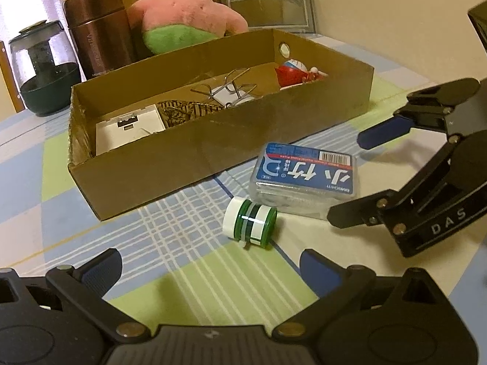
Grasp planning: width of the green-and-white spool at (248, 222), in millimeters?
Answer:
The green-and-white spool at (248, 222): about 36 mm.
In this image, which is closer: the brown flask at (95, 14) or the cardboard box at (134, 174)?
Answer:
The cardboard box is closest.
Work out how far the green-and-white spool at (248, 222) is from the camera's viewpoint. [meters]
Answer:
The depth is 0.19 m.
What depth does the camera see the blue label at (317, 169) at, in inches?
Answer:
Around 8 in.
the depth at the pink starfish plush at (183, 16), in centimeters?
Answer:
Approximately 42 cm.
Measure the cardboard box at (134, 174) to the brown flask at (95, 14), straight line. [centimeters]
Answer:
Roughly 34 cm.
